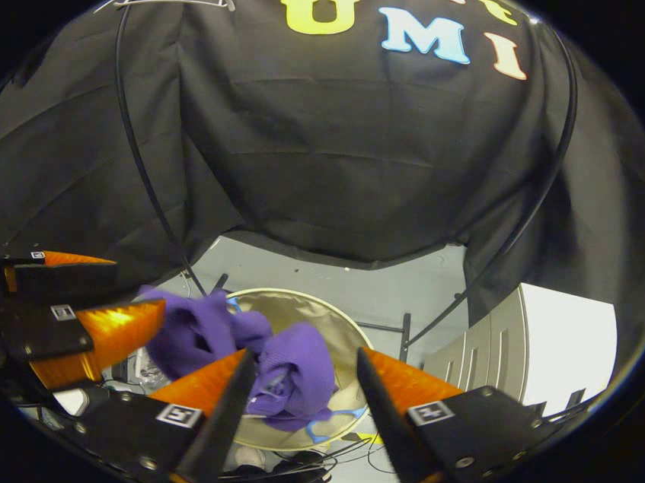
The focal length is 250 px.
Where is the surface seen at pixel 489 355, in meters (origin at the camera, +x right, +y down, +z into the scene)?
(0.379, 0.285, 0.390)

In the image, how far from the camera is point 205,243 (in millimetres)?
1255

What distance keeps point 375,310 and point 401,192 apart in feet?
2.013

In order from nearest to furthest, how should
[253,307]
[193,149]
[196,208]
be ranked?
[253,307] → [193,149] → [196,208]

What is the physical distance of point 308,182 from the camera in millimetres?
1031

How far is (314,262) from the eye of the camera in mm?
1264

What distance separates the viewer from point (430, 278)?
1162mm

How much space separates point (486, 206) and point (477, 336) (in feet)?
2.633

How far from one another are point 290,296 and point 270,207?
679 mm

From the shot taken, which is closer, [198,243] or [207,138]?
[207,138]

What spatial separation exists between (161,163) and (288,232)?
749mm

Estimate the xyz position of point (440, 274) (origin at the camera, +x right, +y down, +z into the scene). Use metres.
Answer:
(0.623, 0.197, 1.165)

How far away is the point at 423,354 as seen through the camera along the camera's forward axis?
868 mm

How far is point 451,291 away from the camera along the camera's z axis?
3.574ft

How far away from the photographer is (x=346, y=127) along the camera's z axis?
0.843 m

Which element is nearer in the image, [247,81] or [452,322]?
[247,81]

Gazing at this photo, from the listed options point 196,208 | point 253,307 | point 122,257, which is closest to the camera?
point 253,307

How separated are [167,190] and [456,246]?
1.586 m

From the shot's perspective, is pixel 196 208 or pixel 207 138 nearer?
pixel 207 138

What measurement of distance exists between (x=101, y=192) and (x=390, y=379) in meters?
1.033

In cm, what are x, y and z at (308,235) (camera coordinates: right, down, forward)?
(-6.8, -3.5, 122.9)

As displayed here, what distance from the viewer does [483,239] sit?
1.040 meters

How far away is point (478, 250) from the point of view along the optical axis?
3.488ft
